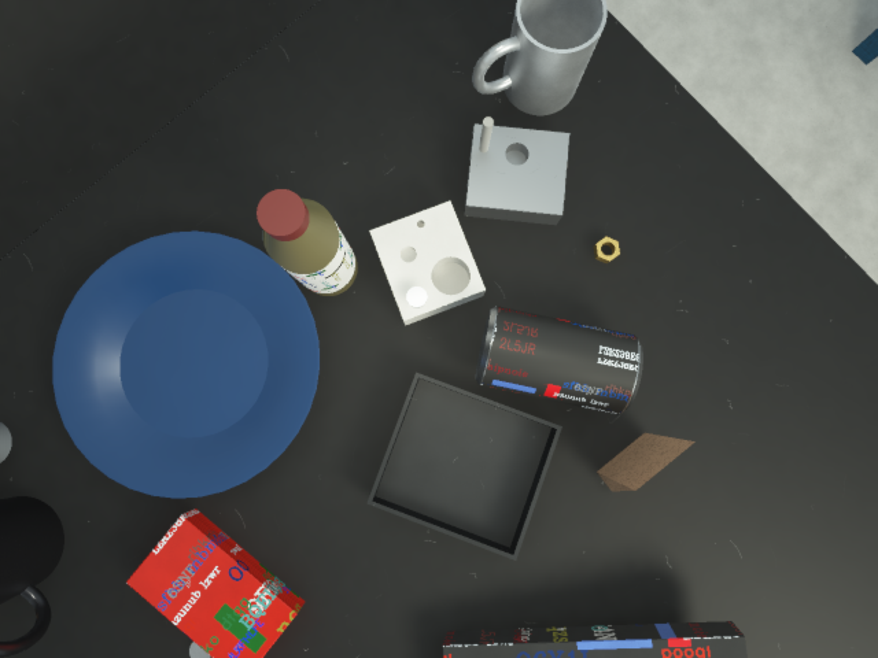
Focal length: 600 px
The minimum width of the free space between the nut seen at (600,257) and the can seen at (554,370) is 7 centimetres.
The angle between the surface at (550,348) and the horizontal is 8 degrees.
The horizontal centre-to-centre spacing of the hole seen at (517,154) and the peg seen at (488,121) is 3 centimetres.
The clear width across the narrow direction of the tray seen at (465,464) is 11 centimetres.
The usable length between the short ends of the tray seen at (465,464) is 12 centimetres.
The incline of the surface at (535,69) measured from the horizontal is 90 degrees.
